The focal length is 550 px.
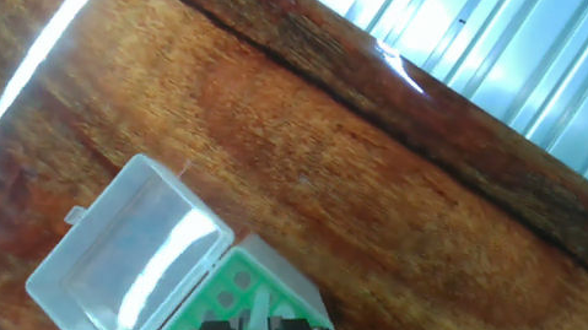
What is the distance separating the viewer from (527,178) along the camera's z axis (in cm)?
48.9

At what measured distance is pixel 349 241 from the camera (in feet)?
1.601

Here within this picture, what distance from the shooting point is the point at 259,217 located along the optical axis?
488 mm

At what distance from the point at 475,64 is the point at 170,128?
271mm

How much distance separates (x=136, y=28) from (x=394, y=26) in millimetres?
225

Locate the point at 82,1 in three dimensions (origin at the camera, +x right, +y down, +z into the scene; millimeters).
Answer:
(-186, -144, 485)

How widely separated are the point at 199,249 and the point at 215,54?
0.172 meters

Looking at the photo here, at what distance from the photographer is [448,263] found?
1.603ft

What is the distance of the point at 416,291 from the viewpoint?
19.24 inches

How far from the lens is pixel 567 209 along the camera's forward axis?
19.25 inches

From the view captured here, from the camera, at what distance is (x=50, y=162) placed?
486 millimetres

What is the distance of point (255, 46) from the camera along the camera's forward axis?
48.6cm

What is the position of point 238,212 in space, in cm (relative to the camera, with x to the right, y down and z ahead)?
(-4.9, 4.2, 48.7)

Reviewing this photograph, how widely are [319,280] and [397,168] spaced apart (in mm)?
119

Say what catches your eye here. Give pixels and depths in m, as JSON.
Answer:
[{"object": "lid", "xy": [133, 265], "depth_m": 0.480}]
